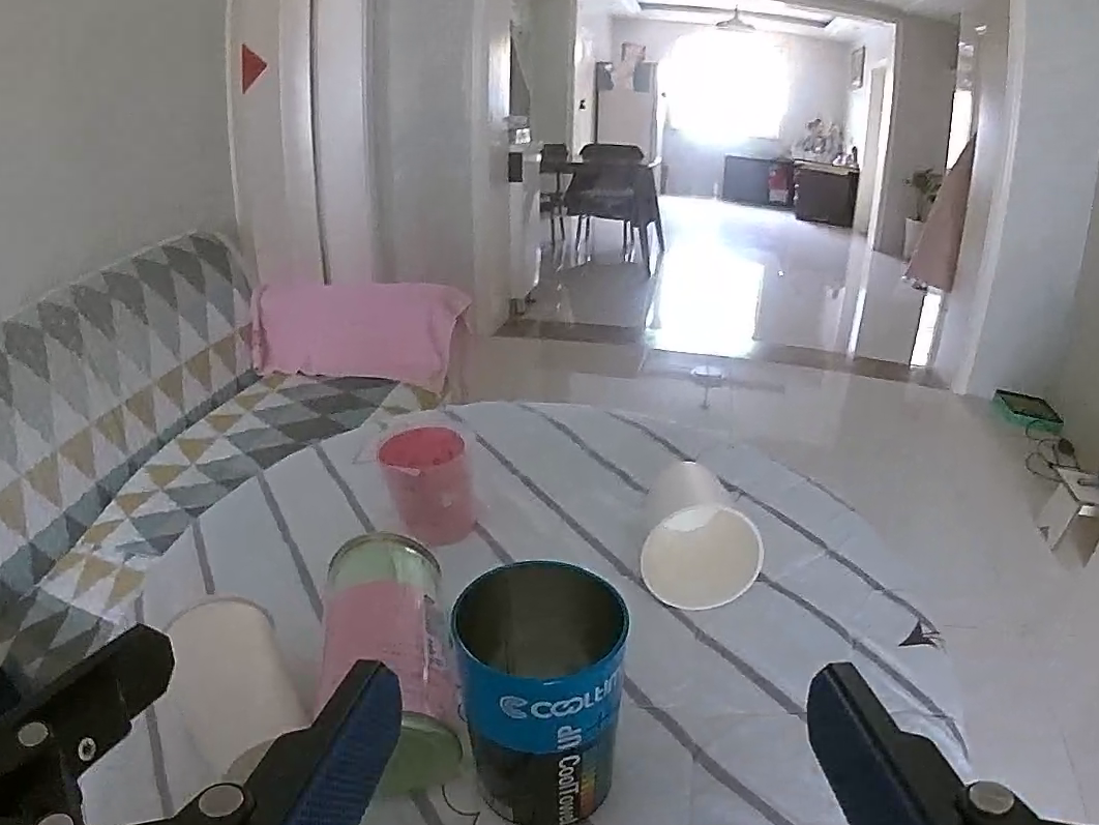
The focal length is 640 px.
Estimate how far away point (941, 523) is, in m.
1.690
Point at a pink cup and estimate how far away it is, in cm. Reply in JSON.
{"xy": [428, 478], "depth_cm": 38.8}
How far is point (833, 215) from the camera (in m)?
5.052
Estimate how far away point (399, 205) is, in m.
2.428
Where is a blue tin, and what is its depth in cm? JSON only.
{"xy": [538, 689], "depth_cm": 20.5}
